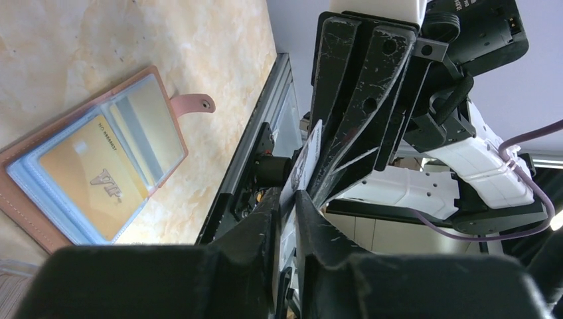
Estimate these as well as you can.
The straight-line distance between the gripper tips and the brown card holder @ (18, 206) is 6 in.
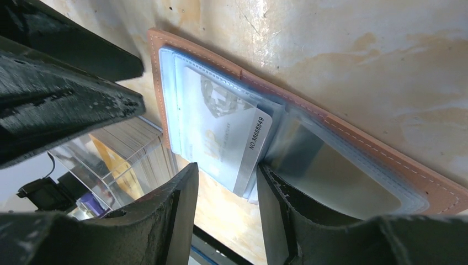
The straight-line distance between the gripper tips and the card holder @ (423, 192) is 4 in.
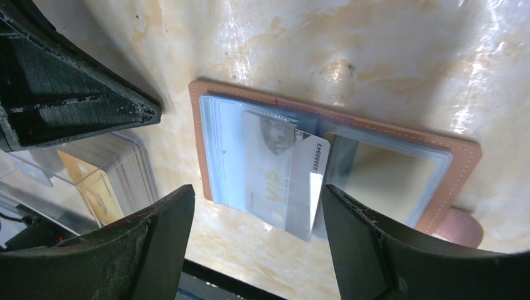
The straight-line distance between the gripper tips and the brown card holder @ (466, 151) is 4 in.
